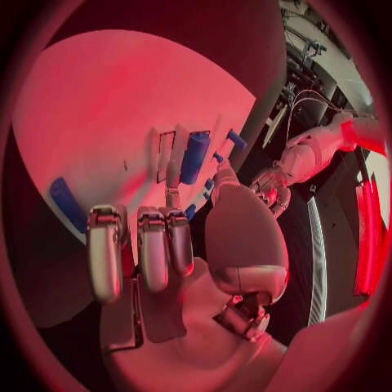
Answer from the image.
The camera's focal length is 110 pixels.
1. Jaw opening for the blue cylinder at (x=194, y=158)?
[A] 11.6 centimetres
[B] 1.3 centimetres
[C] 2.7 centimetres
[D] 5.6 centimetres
[C] 2.7 centimetres
